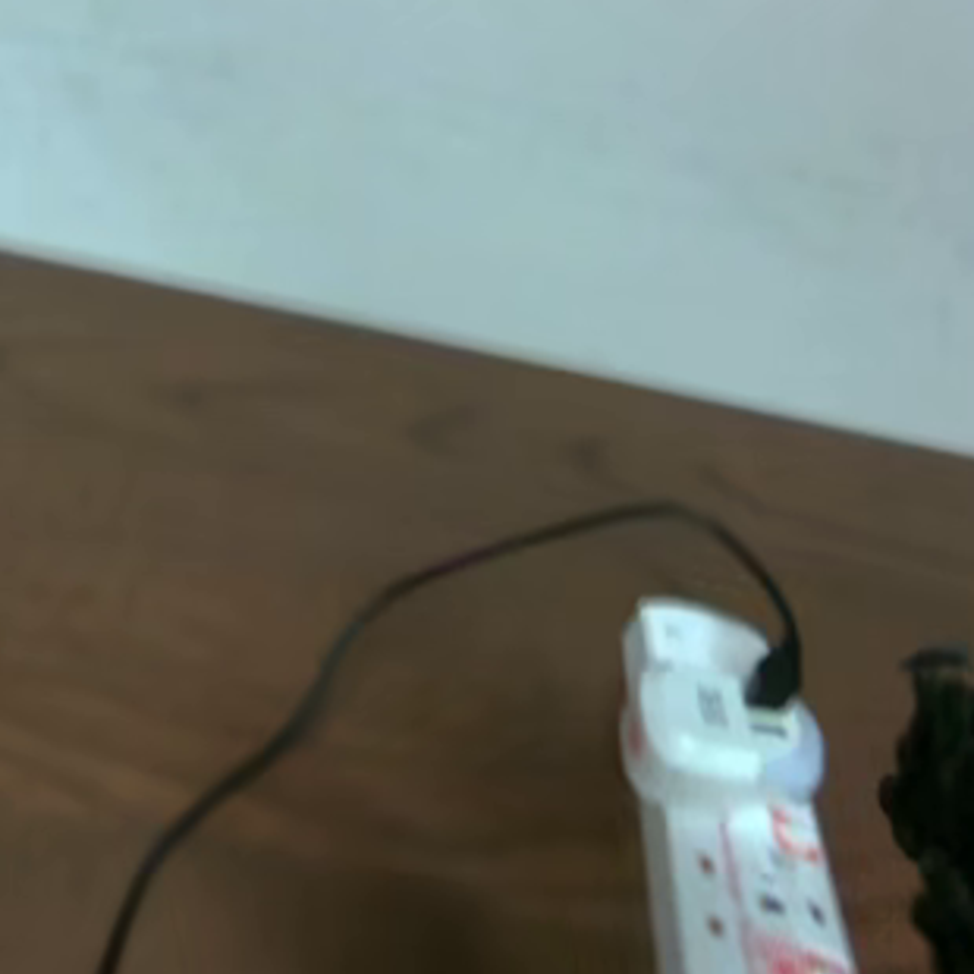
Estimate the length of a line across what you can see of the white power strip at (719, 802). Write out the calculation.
True size ≈ 6.3 cm
Edge pixels: (641, 814), (816, 789)
Apparent size = √((816 - 641)² + (814 - 789)²) = 177 px
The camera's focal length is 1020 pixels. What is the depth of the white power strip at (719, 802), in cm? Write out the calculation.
Depth = focal length × true size / apparent size = 1020 × 6.3 / 177 = 36.3 cm
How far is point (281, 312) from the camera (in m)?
0.633
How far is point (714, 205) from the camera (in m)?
0.564
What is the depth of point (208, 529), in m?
0.488
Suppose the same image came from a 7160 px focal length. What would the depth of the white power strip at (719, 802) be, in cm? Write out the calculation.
Depth = focal length × true size / apparent size = 7160 × 6.3 / 177 = 254.8 cm
